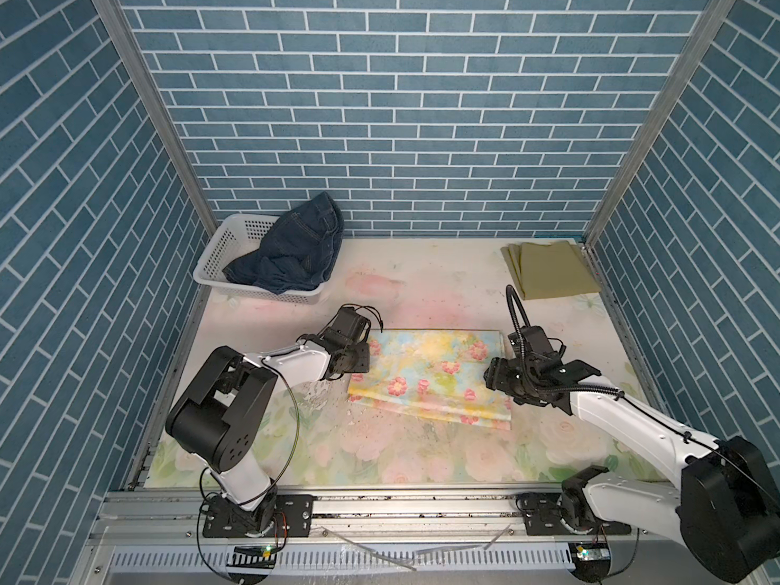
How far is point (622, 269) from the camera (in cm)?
112.0
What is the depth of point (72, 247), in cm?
69.6
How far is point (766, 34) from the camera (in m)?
0.69
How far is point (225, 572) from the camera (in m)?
0.70
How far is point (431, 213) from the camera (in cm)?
120.6
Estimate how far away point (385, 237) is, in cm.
128.5
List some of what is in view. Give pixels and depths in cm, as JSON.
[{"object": "olive green skirt", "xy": [560, 268], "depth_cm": 114.1}, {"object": "white plastic laundry basket", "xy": [239, 231], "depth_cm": 117.0}, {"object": "blue denim skirt", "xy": [302, 247], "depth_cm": 116.2}, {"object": "aluminium front mounting rail", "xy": [352, 539], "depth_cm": 73.3}]
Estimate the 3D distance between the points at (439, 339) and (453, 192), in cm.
44.0
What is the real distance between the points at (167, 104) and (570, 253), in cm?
115.8
